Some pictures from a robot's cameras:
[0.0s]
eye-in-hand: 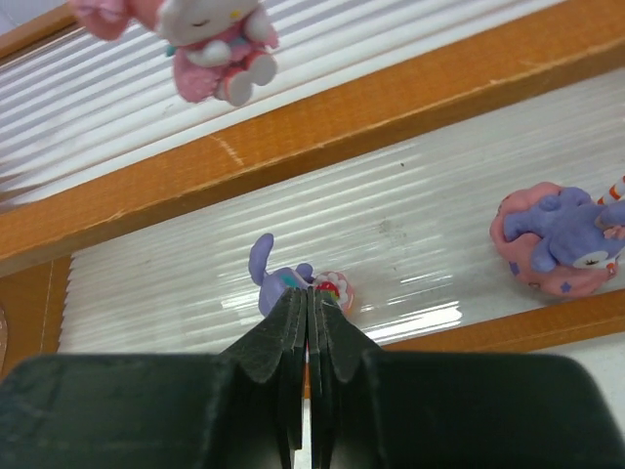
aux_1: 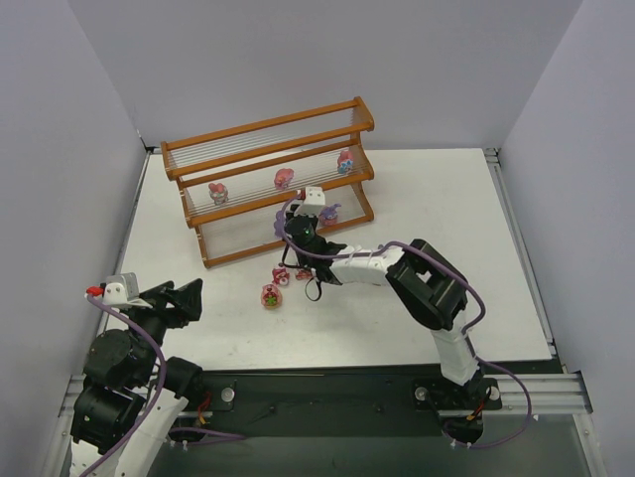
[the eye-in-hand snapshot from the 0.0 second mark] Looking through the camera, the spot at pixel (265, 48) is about 11.3 cm away.
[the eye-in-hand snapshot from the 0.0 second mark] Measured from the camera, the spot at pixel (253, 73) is 11.3 cm away.
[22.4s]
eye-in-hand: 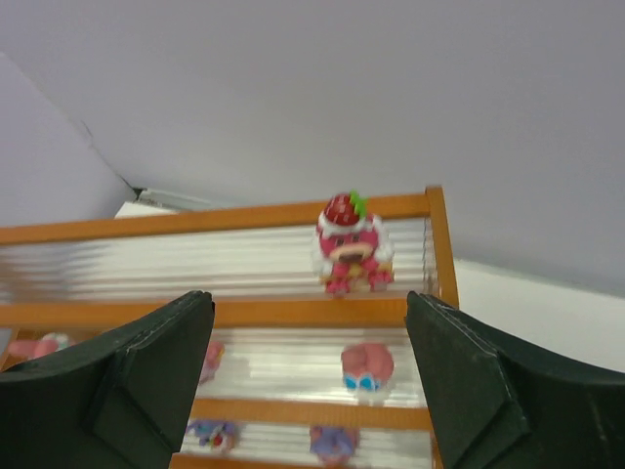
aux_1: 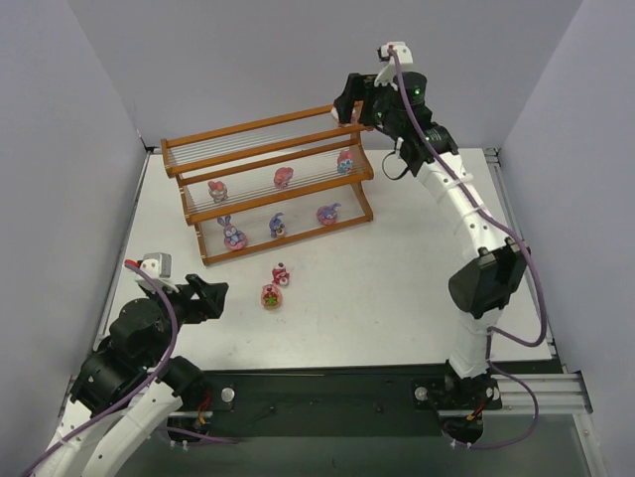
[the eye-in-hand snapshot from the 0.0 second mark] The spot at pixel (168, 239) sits 31.0 cm from the camera.
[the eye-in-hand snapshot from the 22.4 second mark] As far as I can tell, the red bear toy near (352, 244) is 22.4 cm from the camera.
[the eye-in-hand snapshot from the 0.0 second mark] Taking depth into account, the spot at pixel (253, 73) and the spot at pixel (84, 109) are 8.6 cm apart.
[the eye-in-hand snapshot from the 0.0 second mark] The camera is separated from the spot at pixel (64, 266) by 32.5 cm.
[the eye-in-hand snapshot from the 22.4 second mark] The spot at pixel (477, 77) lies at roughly 33.3 cm from the camera.
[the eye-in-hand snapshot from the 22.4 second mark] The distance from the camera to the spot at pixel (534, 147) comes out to 37.2 cm.
